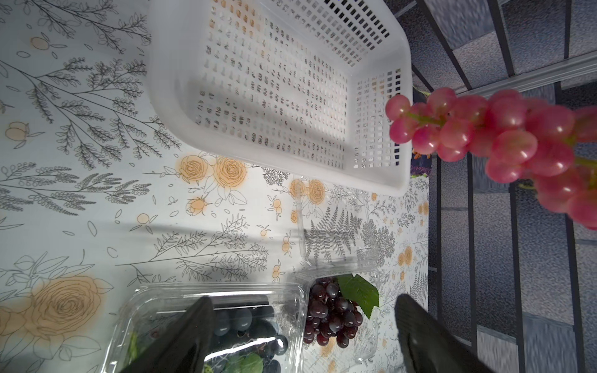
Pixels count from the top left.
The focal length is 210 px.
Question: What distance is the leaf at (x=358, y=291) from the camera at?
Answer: 32.3cm

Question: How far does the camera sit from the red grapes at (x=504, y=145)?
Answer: 11.5cm

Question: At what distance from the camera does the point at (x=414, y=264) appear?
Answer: 57.3cm

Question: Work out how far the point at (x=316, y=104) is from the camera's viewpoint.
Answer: 35.1cm

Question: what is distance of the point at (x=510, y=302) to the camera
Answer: 53.9cm

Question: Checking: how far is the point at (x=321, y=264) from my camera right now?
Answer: 34.8cm

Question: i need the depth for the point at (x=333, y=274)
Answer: 36.4cm

